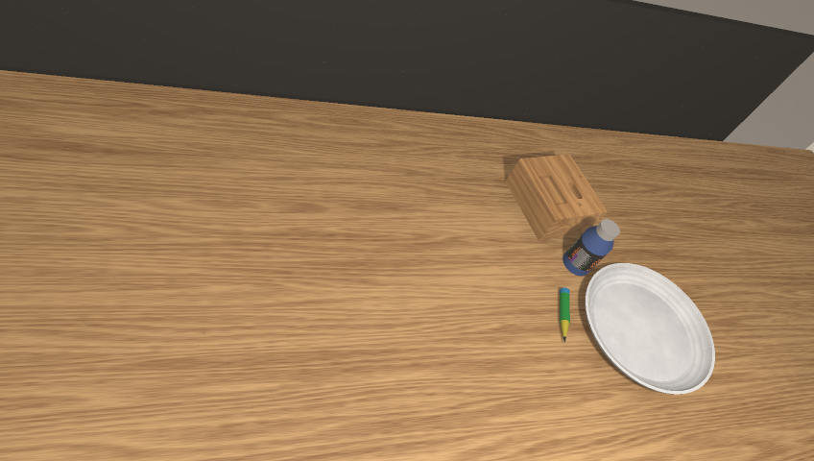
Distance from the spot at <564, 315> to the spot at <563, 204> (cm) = 17.6
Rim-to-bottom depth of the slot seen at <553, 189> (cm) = 0.7
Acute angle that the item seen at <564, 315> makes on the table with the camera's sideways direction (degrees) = 80
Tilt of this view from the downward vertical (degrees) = 40
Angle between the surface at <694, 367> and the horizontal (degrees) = 32
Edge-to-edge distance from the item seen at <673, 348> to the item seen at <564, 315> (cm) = 2.1
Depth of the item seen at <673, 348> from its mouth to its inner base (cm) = 1.9
